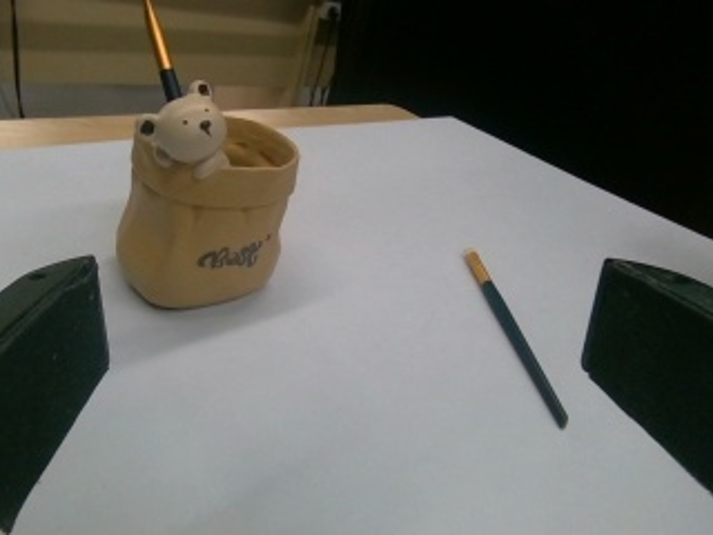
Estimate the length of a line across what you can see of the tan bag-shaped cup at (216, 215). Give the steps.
True span ≈ 7.1 cm
Edges: (130, 200), (279, 226)
Span in pixels = sqrt((279 - 130)^2 + (226 - 200)^2) = 151 px
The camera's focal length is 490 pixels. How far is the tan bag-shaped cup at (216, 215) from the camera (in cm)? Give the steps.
Distance from the camera = focal length * true span / span in pixels = 490 * 7.1 / 151 = 23.0 cm
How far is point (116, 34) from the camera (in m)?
1.442
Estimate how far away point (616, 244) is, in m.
0.433
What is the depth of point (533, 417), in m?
0.233
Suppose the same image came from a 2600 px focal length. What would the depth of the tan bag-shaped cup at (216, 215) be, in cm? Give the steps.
Distance from the camera = focal length * true span / span in pixels = 2600 * 7.1 / 151 = 122.3 cm
